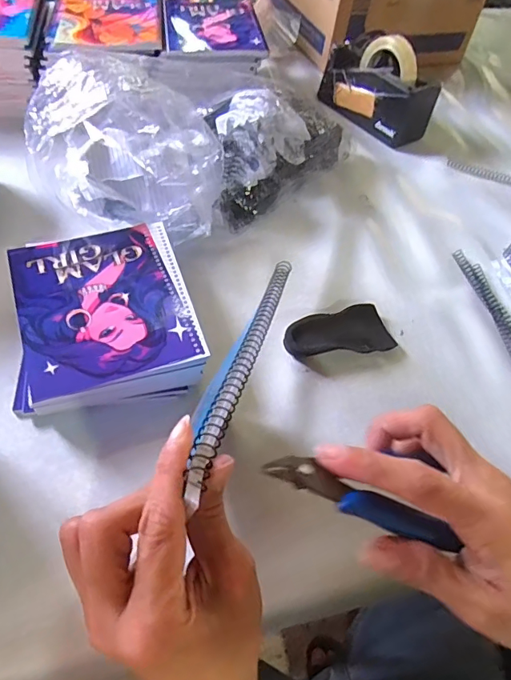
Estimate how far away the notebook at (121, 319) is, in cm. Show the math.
Edge pixels: (19, 381), (209, 351)
Physical span ≈ 19.1 cm
Span in the image = sqrt((209 - 19)^2 + (381 - 351)^2) = 192 px
Focal length ≈ 450 px
Depth = focal length * physical span / span in the image = 450 * 19.1 / 192 = 44.8 cm
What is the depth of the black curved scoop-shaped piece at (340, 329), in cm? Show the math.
Edge pixels: (283, 341), (386, 328)
Physical span ≈ 11.2 cm
Span in the image = sqrt((386 - 283)^2 + (341 - 328)^2) = 104 px
Depth = focal length * physical span / span in the image = 450 * 11.2 / 104 = 48.5 cm
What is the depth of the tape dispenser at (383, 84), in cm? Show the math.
Edge pixels: (331, 50), (431, 116)
Physical span ≈ 20.0 cm
Span in the image = sqrt((431 - 331)^2 + (116 - 50)^2) = 120 px
Depth = focal length * physical span / span in the image = 450 * 20.0 / 120 = 75.0 cm
